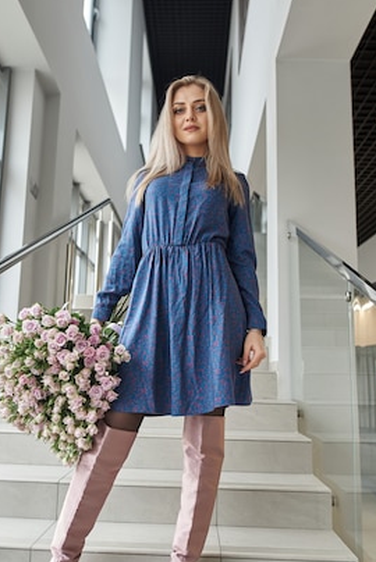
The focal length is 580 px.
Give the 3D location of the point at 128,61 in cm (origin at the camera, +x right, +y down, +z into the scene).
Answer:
(-76, -281, 741)

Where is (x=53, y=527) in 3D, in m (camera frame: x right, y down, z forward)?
(-0.47, 0.86, 1.98)

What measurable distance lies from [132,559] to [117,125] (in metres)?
6.31

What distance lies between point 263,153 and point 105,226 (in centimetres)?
162

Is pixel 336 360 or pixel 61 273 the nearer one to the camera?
pixel 336 360

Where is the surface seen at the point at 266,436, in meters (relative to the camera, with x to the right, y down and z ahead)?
(0.34, 0.68, 2.51)

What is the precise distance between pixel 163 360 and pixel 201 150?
2.15 feet

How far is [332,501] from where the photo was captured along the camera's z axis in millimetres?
2114

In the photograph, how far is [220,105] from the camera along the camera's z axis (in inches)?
71.3

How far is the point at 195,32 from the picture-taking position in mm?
9914

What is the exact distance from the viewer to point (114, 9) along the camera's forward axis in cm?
732

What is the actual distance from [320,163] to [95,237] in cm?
188

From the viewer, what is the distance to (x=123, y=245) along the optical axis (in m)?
1.73

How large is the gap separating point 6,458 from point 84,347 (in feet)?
3.97

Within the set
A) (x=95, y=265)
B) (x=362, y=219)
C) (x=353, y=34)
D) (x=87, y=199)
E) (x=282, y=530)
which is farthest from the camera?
(x=362, y=219)

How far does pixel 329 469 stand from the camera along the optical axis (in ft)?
7.49

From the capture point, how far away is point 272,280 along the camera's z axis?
3.78m

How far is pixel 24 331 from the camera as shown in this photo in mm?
1534

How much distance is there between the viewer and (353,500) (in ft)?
6.45

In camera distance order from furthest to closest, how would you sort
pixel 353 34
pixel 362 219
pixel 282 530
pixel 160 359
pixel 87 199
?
pixel 362 219
pixel 87 199
pixel 353 34
pixel 282 530
pixel 160 359

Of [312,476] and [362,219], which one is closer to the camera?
[312,476]

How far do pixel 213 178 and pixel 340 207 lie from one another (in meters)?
1.96

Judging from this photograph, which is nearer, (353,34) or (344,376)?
(344,376)
